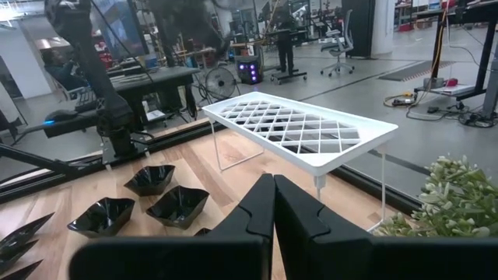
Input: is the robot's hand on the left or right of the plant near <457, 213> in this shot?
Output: left
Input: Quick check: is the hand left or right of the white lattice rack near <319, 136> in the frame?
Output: left
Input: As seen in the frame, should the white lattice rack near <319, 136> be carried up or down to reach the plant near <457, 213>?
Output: down
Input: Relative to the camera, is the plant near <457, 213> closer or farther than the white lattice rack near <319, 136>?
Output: closer
